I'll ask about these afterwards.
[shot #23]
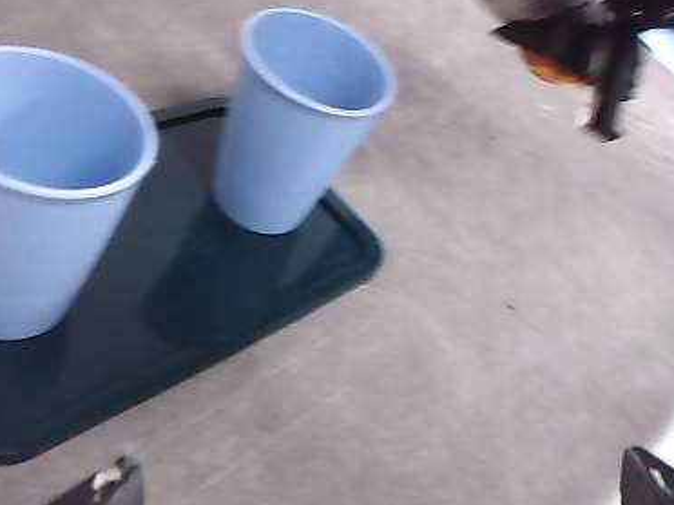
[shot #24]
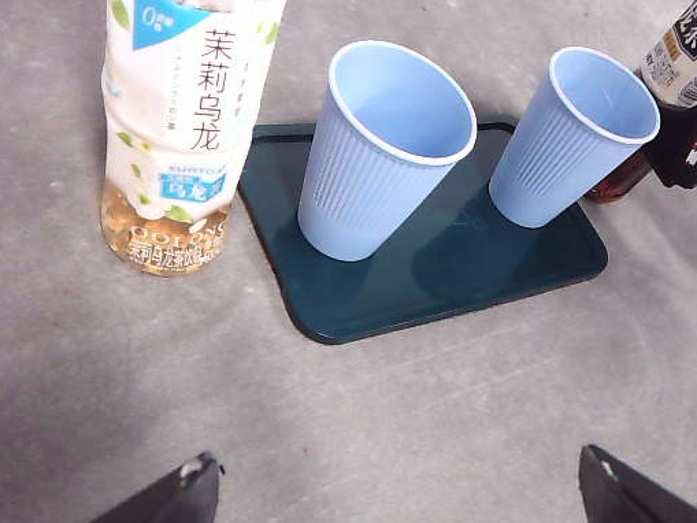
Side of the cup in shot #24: right.
